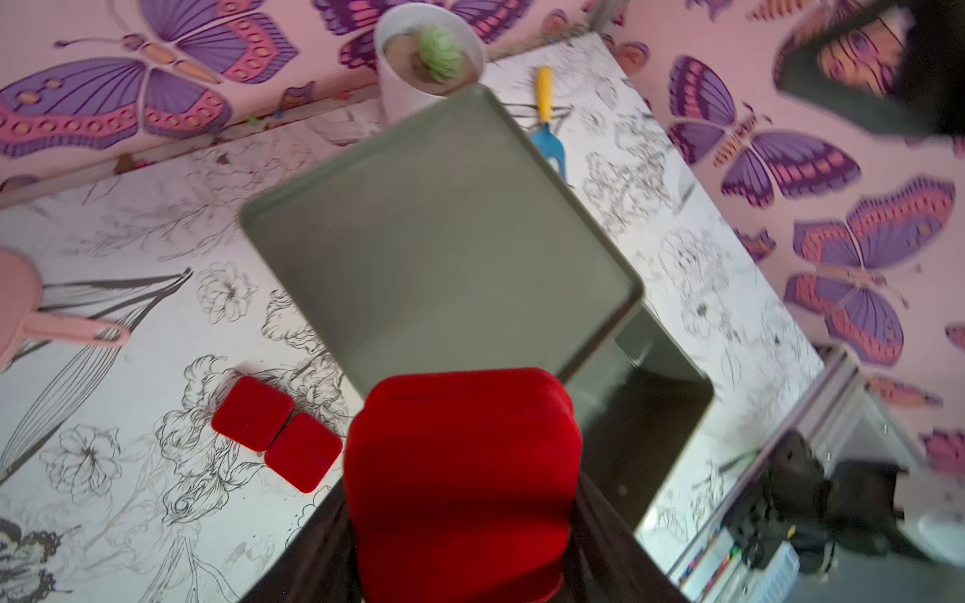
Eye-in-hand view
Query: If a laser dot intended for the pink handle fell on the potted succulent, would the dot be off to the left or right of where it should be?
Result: Right
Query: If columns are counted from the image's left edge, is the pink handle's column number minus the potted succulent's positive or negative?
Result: Negative
